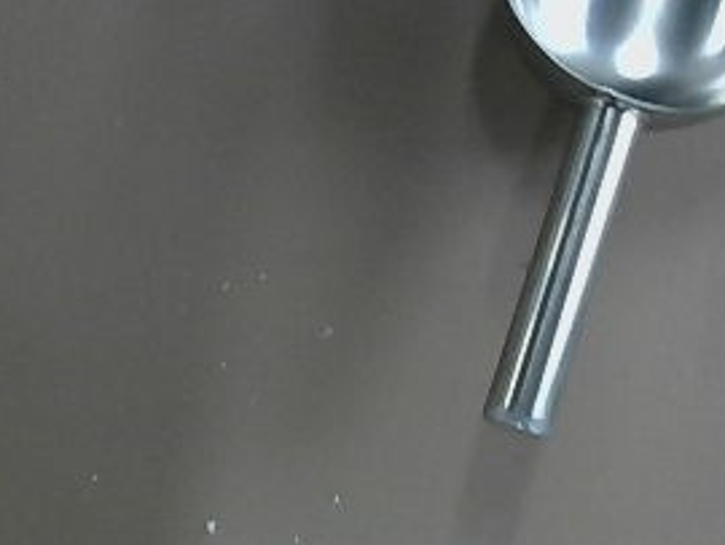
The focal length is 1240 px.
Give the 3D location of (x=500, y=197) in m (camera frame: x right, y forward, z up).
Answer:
(0.043, 0.382, 0.023)

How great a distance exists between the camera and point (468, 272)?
381 millimetres

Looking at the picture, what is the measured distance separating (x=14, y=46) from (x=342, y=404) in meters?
0.146

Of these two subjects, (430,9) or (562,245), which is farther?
(430,9)

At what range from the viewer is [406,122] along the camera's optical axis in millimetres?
383

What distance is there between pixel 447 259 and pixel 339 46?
0.074 meters

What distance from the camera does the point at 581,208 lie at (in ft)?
1.092

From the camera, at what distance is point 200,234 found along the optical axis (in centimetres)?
38.0

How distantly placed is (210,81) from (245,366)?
8.7 cm

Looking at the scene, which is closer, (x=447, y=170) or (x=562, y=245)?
(x=562, y=245)

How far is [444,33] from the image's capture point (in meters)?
0.385

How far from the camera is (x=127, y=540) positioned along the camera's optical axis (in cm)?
37.5

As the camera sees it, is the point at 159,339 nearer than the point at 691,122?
No

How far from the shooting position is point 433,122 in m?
0.383

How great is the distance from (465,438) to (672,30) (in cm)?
13.8

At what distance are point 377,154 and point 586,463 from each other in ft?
0.375

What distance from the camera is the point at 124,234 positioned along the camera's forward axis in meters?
0.380

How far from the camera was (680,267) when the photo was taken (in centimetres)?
38.2

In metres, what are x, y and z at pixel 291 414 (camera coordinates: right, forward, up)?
(-0.021, 0.378, -0.042)

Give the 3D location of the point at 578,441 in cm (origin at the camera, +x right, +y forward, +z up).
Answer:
(6.6, 37.9, -5.2)

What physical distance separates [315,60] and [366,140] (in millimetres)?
29
